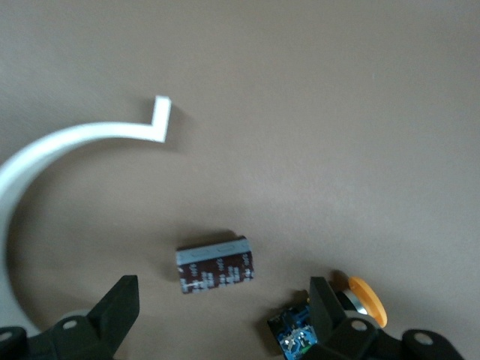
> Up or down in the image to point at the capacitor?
up
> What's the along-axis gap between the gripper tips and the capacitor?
15 mm
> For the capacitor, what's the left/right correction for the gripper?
left by 6 mm
